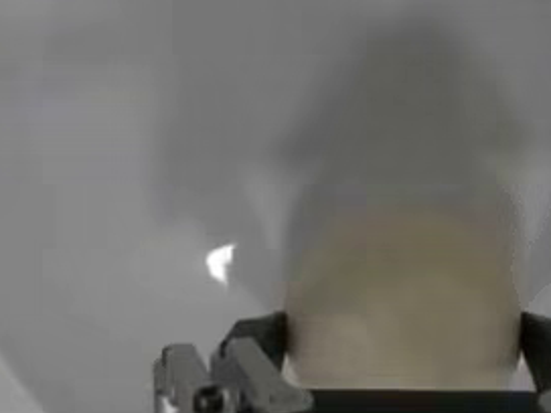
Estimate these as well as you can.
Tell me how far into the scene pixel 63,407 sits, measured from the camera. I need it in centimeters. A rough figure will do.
About 24cm from the camera.
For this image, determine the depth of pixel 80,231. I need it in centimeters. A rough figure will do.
Somewhere near 24cm.
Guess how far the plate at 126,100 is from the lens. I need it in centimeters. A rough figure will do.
Roughly 23cm.
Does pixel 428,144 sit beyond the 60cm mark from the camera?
no
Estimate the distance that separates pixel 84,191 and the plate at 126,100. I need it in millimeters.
About 34mm.
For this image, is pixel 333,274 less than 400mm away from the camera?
yes
